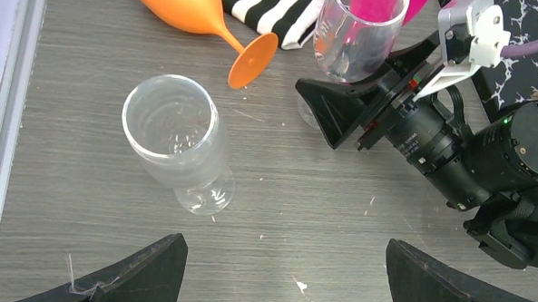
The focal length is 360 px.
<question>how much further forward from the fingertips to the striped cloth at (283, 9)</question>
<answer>~0.383 metres</answer>
